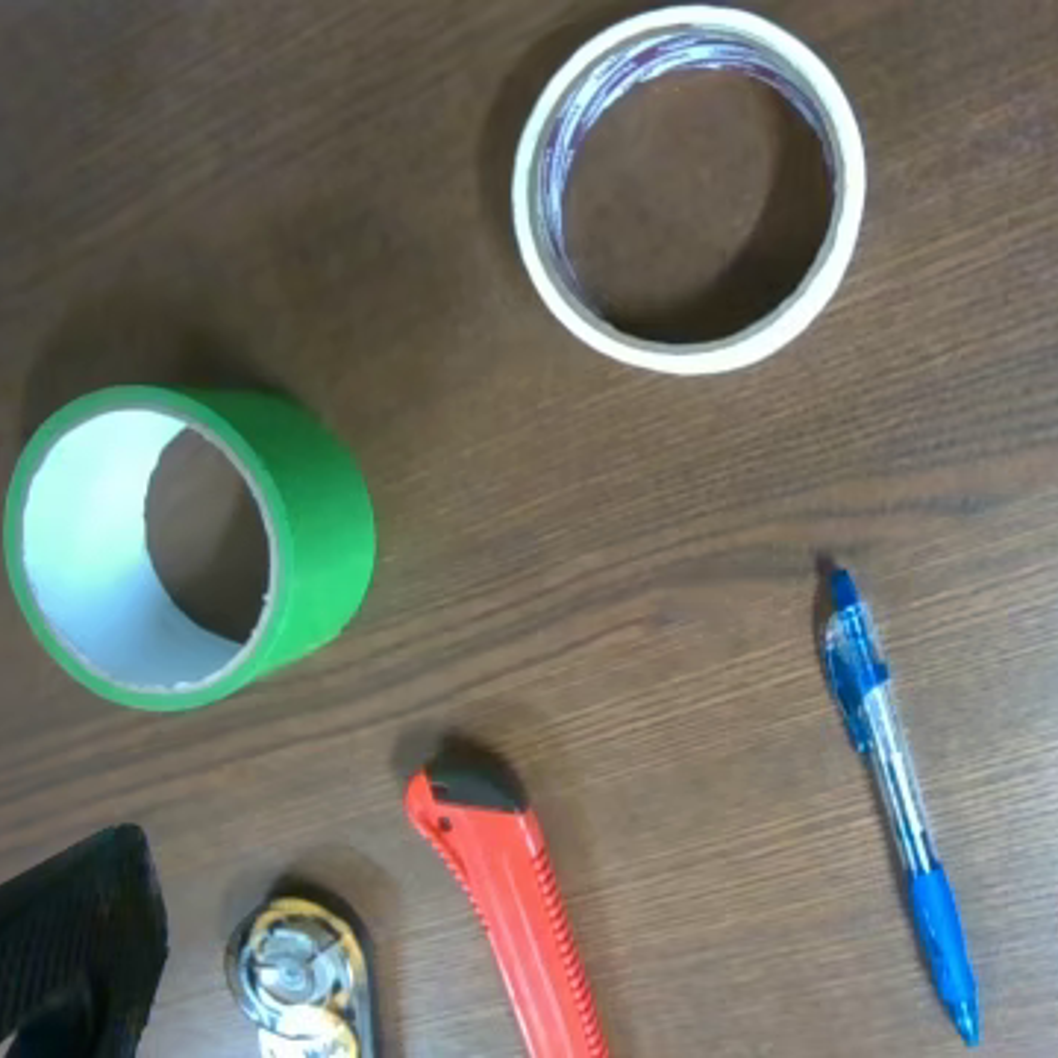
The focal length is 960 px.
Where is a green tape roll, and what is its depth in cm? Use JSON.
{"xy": [113, 627], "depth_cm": 28.3}
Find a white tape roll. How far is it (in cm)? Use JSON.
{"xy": [621, 63], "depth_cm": 24.7}
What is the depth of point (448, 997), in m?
0.312
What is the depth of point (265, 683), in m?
0.311
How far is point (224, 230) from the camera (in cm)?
29.4
